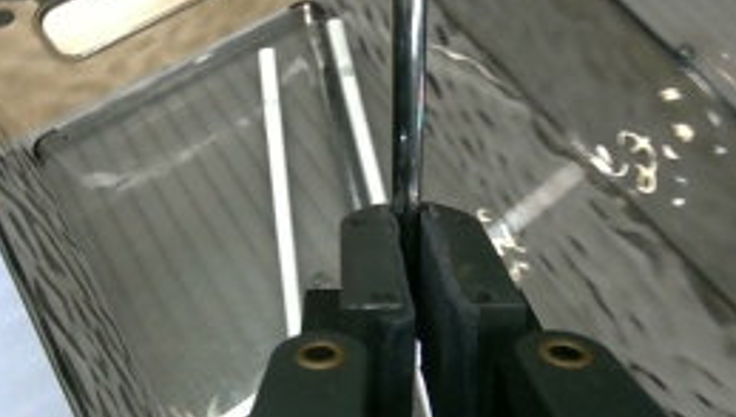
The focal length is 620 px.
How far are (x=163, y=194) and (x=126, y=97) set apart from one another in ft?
0.179

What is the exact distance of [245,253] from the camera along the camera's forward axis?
0.800ft

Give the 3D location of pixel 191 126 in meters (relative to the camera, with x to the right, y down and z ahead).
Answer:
(-0.078, -0.036, 0.270)

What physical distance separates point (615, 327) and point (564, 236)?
0.119ft

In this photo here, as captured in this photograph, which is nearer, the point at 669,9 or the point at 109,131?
the point at 109,131

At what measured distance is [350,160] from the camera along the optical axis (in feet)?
0.850

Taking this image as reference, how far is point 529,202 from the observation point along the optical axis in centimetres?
22.2

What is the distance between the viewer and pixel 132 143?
26.7 cm

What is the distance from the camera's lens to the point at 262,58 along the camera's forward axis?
285mm

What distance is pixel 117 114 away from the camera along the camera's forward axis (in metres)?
0.274

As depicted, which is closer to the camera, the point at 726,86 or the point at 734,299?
the point at 734,299

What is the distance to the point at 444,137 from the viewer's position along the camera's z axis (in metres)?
0.256

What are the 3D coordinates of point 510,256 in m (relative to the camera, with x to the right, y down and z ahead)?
(0.055, 0.019, 0.240)

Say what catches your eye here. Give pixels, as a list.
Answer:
- thin metal chopstick (407, 29)

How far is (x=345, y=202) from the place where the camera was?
0.253 metres

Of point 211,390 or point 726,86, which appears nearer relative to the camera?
point 211,390

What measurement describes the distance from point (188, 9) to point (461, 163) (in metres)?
0.136
